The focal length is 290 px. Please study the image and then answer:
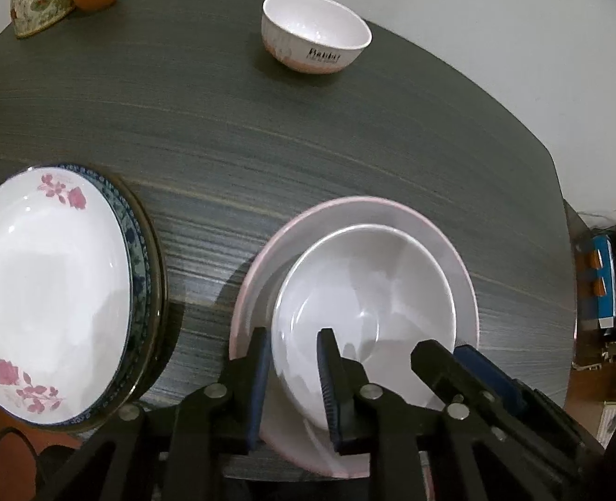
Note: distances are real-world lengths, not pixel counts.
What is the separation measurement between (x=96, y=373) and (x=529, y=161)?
637mm

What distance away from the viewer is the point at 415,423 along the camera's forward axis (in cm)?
6.8

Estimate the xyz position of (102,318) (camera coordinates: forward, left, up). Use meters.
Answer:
(0.142, 0.127, -0.042)

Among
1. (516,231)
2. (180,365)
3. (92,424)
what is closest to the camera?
(92,424)

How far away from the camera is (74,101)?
0.172m

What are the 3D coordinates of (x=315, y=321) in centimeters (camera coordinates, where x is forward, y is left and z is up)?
(16.4, -0.5, -4.1)

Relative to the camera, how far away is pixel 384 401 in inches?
2.85

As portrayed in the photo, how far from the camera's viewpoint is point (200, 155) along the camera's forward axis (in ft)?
0.660

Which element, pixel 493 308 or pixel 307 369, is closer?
pixel 307 369

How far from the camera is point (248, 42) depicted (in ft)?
0.799

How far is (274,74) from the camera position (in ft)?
0.794

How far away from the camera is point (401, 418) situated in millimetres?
65

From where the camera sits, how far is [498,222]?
30.1 centimetres

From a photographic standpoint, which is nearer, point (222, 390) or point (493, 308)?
point (222, 390)

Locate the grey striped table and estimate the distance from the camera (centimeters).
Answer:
(251,133), 21.9 centimeters

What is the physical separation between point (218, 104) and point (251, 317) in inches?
7.36

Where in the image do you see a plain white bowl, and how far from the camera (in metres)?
(367,292), 0.170 metres

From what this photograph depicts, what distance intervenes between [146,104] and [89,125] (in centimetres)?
5.5

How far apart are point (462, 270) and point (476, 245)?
0.490ft

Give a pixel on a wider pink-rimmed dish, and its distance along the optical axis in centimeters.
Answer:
[391,215], 15.1 centimeters
